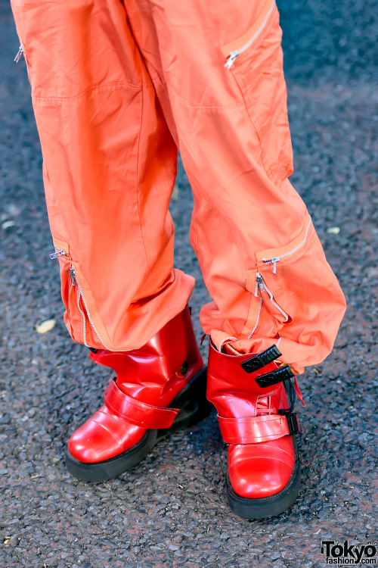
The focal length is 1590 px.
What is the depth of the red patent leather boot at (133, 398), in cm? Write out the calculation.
Edges: (68, 441), (206, 379)
Real span ≈ 25.0 cm
Span in the image = √((206 - 68)² + (441 - 379)²) = 151 px
Depth = focal length × real span / span in the image = 1590 × 25.0 / 151 = 263.2 cm
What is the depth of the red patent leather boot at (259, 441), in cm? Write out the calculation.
Edges: (246, 354), (262, 518)
Real span ≈ 26.4 cm
Span in the image = √((262 - 246)² + (518 - 354)²) = 165 px
Depth = focal length × real span / span in the image = 1590 × 26.4 / 165 = 254.4 cm
